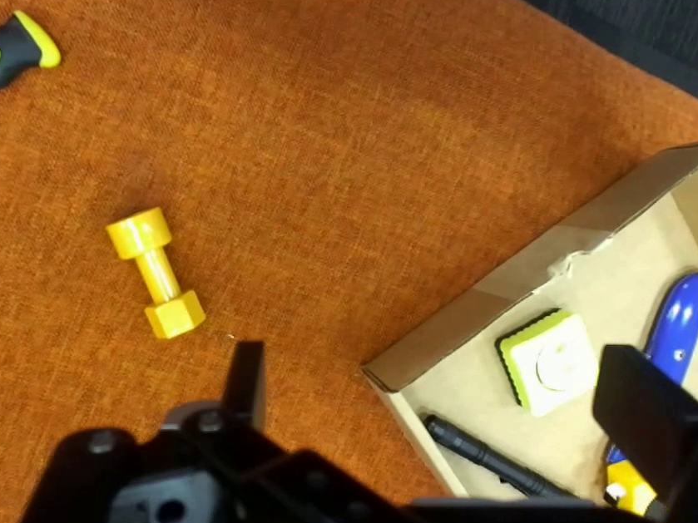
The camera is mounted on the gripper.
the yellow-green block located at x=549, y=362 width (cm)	5.5
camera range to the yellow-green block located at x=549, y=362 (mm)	377
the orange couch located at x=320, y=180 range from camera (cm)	35.7
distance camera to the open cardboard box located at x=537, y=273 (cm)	34.7
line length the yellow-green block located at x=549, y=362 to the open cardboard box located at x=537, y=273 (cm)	6.4
